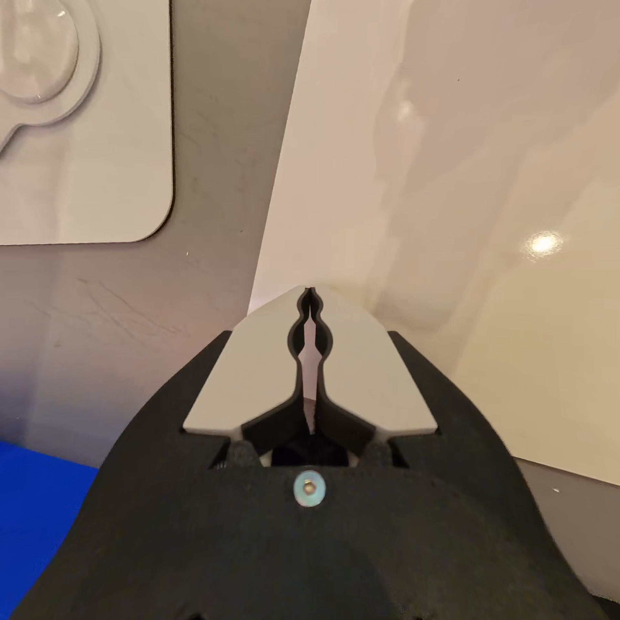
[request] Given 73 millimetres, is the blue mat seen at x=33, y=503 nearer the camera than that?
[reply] No.
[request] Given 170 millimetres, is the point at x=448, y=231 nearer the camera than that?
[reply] Yes.
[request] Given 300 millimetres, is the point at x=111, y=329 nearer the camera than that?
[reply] Yes.
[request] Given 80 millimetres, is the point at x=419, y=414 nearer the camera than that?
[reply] Yes.
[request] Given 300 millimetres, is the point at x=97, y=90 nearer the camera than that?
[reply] Yes.
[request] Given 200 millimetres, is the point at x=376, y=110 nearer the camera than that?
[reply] Yes.
